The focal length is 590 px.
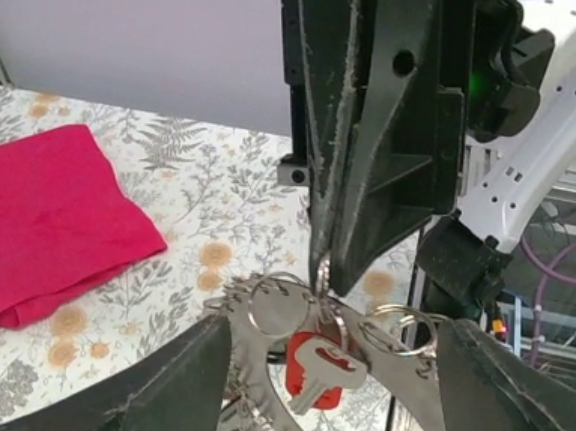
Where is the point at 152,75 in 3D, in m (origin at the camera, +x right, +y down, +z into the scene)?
(-0.207, -0.215, 0.946)

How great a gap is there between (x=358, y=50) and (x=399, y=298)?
51.6cm

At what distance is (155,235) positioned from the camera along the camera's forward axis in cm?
73.9

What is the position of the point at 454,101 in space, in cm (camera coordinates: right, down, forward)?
(6.3, -4.3, 22.0)

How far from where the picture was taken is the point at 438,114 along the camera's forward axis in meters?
0.222

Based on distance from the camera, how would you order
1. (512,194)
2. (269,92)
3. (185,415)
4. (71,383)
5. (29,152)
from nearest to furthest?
(185,415) → (512,194) → (71,383) → (29,152) → (269,92)

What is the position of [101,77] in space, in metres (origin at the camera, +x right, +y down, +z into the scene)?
(-0.293, -0.218, 0.976)

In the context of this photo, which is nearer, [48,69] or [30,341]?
[30,341]

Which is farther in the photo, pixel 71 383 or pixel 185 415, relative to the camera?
pixel 71 383

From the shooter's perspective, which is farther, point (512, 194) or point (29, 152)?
point (29, 152)

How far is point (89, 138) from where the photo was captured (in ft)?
2.845

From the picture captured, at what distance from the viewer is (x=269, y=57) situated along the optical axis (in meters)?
0.862

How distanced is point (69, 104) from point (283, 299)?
33.87 inches

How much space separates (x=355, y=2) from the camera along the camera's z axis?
0.203 metres

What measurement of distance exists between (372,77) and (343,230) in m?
0.056

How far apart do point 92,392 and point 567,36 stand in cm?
37.4

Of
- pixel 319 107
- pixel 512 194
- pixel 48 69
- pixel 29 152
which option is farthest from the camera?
pixel 48 69

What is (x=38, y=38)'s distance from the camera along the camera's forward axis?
3.147ft

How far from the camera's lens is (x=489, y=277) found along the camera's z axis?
549 millimetres

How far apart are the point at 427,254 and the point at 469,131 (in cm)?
25.4

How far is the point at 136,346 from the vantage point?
64.6cm

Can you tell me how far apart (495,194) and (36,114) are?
27.69 inches

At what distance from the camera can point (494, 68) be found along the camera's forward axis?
1.054ft
